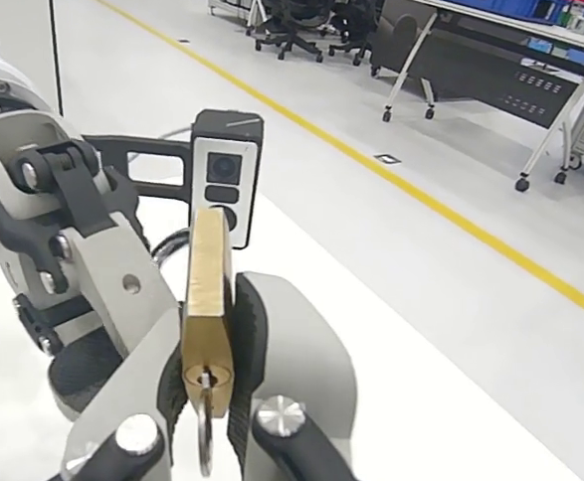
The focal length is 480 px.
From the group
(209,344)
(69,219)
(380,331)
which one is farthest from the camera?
(380,331)

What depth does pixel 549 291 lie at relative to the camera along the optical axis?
212.9 cm

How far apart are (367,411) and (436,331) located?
145.0cm

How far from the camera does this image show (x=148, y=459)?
7.6 cm

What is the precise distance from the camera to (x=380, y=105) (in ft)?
12.889

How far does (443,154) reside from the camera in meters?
3.268

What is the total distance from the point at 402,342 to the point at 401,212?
81.81 inches

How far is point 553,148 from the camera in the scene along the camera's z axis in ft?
11.805

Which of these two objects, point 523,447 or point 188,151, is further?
point 523,447

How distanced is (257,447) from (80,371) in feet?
0.303

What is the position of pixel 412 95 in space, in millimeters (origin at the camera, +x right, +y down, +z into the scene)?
(932, -1123, 4305)

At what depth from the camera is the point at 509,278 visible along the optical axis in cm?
216.4

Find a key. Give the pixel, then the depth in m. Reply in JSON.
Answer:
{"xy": [202, 387], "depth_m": 0.105}

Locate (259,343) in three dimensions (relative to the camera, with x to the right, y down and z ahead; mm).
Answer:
(-6, 22, 103)

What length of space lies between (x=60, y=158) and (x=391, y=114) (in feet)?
12.470

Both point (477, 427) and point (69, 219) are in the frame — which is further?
point (477, 427)

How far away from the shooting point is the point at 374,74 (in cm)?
471.5

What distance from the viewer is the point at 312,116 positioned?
11.699ft
